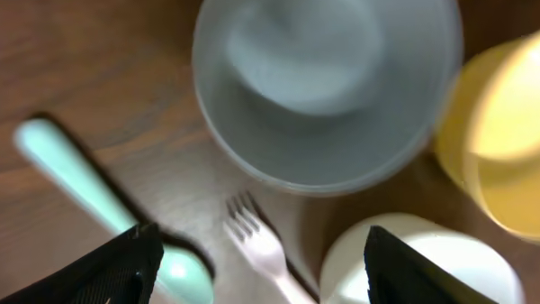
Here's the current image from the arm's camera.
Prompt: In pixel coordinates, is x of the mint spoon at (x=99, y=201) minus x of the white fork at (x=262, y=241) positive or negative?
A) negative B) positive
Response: A) negative

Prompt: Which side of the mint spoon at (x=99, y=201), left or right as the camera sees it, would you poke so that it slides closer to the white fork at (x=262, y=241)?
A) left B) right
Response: A) left

